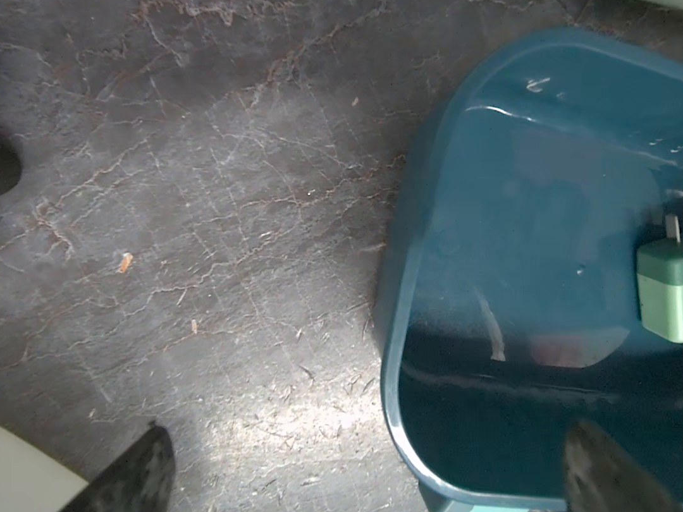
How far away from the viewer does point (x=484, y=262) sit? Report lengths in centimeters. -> Around 21.3 cm
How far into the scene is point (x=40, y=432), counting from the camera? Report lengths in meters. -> Around 0.197 m
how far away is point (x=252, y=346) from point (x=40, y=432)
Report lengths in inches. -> Around 3.7 in
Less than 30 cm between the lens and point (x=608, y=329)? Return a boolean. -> True
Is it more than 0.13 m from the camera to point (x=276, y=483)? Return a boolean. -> True
